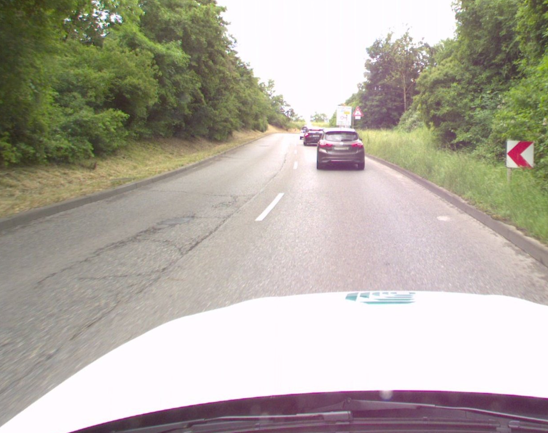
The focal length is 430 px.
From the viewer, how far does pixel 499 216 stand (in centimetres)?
613

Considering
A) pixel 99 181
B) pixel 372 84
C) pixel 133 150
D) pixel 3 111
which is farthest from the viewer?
pixel 372 84

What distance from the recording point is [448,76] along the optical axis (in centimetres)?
1640

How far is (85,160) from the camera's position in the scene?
14046 mm

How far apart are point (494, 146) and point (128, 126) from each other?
1384 cm

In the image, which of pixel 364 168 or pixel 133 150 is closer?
pixel 364 168

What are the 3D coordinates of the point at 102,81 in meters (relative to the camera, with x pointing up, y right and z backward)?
(4.14, -5.11, -14.34)

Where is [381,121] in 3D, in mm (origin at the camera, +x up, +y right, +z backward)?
(12168, 14232, -55308)

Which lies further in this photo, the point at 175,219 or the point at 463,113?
the point at 463,113

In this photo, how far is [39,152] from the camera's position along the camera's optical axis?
38.6 ft

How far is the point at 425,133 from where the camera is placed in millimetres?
22104

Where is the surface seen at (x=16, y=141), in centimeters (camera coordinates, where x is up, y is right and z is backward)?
(182, -577, -1152)

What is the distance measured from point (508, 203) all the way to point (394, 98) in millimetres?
46989

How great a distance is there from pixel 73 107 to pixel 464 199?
11460 mm

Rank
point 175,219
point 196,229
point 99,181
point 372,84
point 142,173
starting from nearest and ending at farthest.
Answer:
point 196,229, point 175,219, point 99,181, point 142,173, point 372,84

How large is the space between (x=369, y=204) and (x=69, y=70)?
11.6 m

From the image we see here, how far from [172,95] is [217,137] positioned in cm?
1082

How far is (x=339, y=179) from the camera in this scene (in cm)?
1259

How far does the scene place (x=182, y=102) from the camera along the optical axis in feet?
78.2

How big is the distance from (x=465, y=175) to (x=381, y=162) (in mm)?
9407

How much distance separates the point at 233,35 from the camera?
2269 centimetres

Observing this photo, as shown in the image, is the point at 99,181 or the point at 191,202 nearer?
the point at 191,202

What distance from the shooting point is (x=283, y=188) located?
11311 millimetres
